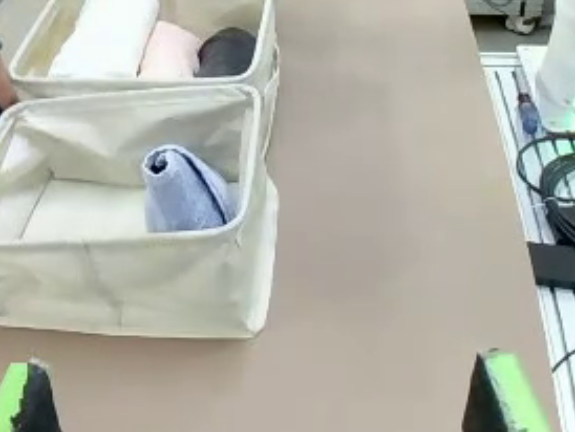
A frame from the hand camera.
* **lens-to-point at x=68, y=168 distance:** 32.5 in.
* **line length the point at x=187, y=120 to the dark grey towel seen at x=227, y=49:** 6.4 in.
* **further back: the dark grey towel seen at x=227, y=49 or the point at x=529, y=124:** The point at x=529, y=124.
